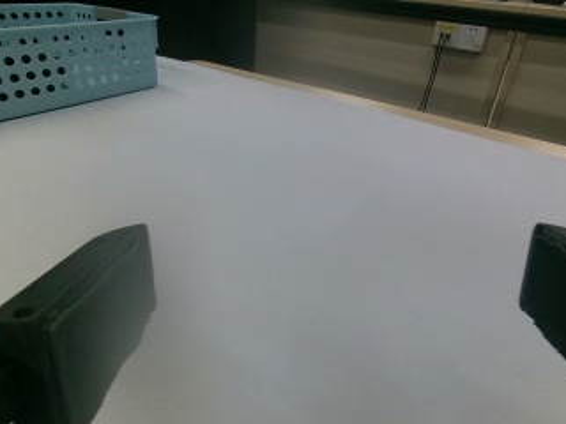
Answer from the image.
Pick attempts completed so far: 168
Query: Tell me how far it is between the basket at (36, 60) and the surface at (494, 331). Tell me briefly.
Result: As the crow flies, the basket at (36, 60) to the surface at (494, 331) is 17.8 in.
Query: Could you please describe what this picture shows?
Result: A mostly empty white tabletop is seen between two dark gripper fingers, with a perforated blue-grey basket at the upper left and a wall socket in the background.
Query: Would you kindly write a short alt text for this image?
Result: Gripper's view of a bare white table with a plastic basket in the far corner.
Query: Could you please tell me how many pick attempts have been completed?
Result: 168 pick attempts
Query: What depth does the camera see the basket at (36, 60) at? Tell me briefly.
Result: Looking through the camera, the basket at (36, 60) is about 15.2 in away.
